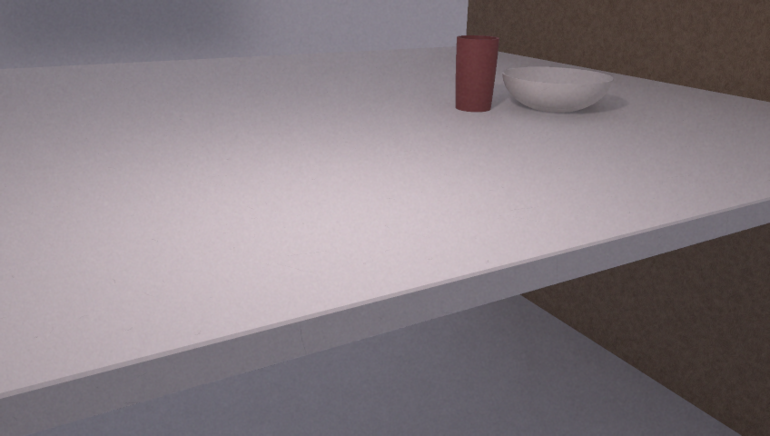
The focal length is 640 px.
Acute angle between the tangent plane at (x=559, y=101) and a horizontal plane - 49°
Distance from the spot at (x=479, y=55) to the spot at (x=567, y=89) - 5 inches
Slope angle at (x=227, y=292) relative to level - 0°
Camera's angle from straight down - 69°
